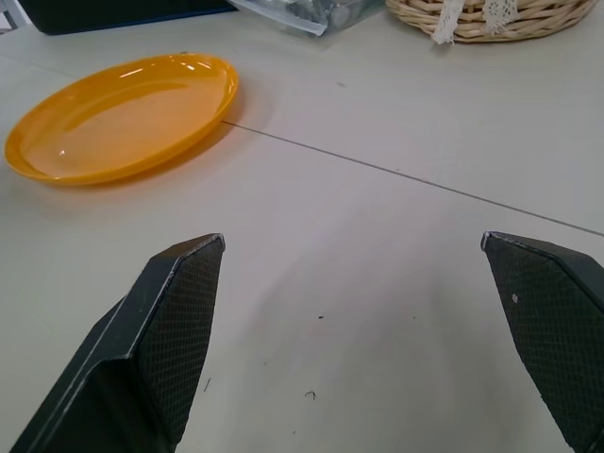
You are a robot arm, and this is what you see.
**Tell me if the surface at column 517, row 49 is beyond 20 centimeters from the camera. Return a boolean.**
True

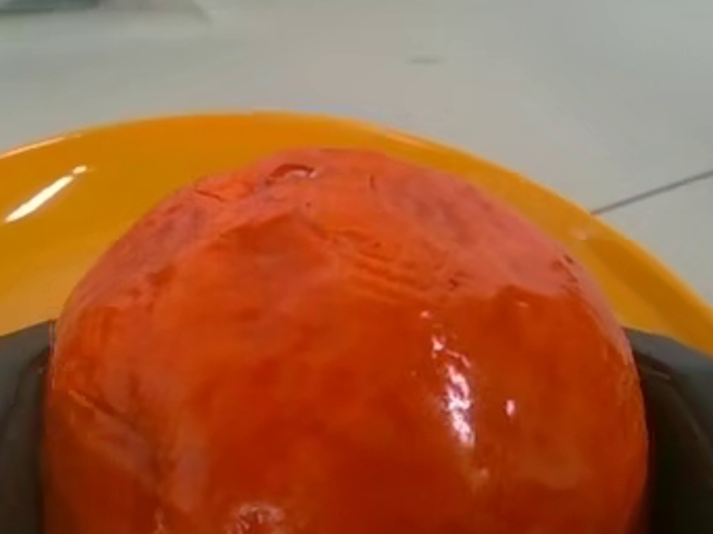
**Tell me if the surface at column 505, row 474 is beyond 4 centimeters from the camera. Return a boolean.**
True

